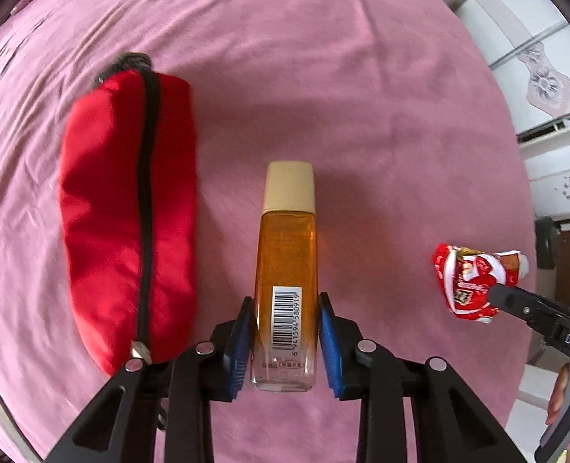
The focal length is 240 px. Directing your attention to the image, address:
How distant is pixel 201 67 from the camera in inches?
5.87

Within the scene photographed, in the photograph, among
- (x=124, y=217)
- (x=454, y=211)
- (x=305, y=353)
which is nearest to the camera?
(x=305, y=353)

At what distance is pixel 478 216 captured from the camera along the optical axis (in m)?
0.186

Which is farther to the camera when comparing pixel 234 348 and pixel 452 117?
pixel 452 117

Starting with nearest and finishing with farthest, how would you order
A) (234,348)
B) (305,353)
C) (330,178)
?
1. (234,348)
2. (305,353)
3. (330,178)

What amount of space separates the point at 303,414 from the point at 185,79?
0.263 meters

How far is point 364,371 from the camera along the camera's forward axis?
6.6cm

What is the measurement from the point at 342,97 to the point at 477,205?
0.562ft

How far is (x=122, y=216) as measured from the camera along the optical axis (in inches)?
4.72

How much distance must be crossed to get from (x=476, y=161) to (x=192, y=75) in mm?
290

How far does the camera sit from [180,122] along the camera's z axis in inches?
5.50

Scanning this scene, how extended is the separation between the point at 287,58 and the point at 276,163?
0.356ft

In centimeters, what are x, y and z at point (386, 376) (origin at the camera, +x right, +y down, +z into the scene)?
(3.1, 4.4, 5.9)

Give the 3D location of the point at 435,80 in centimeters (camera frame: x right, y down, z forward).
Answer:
(17.2, -17.7, 19.5)

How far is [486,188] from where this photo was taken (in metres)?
0.195

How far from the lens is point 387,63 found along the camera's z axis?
18.1 centimetres

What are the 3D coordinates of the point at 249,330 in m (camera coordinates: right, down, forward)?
(-0.014, 0.040, 0.090)

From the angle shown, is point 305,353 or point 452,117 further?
point 452,117

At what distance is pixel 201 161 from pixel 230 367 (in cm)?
12.2

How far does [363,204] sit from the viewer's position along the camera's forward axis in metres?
0.160

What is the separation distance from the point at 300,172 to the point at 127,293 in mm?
126

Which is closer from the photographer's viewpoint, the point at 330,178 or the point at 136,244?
the point at 136,244

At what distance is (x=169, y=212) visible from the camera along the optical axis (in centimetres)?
13.3
